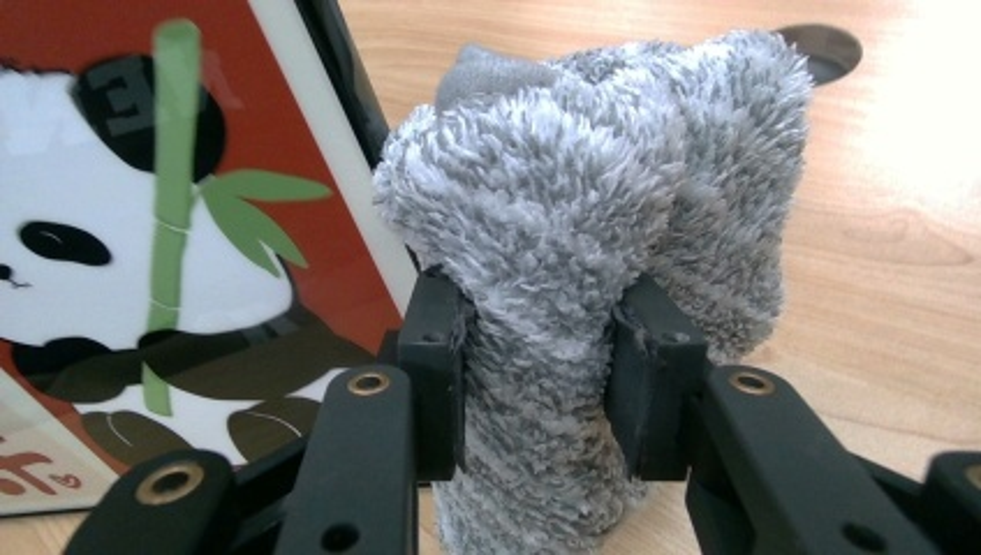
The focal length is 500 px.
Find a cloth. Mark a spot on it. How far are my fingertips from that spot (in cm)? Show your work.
Where the fingertips would meet: pixel (528, 306), depth: about 11.2 cm
Cloth: pixel (602, 232), depth: about 8.0 cm
Ahead = object depth - fingertip depth = 8.0 - 11.2 = -3.2 cm
Right of the fingertips: about 0.9 cm
Down from the fingertips: about -1.4 cm
Straight-line distance = sqrt(ahead^2 + right^2 + down^2) = sqrt((-3.2)^2 + 0.9^2 + (-1.4)^2) = 3.6 cm
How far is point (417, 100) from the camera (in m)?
0.323
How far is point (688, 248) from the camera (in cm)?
9.6
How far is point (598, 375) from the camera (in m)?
0.087
